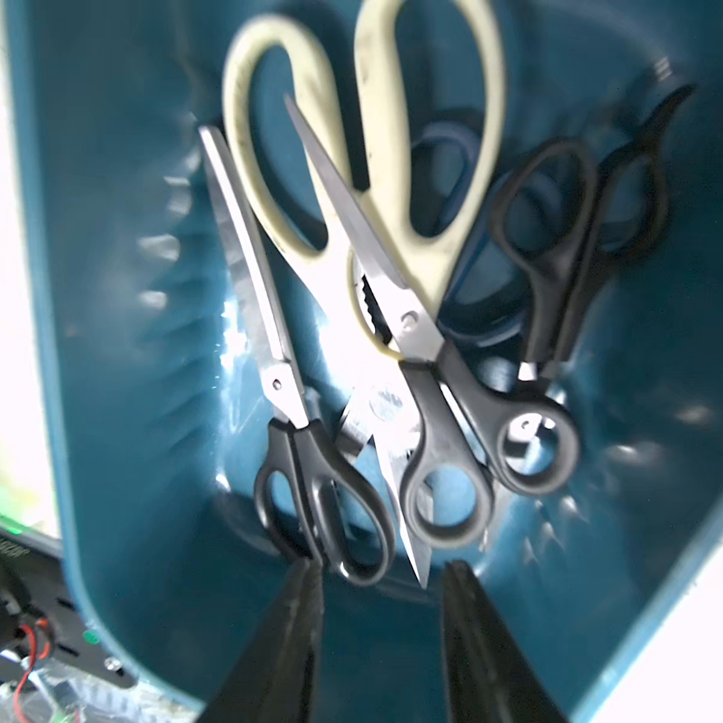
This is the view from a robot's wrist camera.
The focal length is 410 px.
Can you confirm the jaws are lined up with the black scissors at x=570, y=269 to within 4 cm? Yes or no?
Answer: No.
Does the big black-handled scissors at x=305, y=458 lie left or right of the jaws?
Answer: left
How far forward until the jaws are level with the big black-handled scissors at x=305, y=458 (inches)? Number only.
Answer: 2.2
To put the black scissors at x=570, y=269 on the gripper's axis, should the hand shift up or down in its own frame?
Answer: up
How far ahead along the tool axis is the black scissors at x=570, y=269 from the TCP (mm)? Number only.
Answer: 53
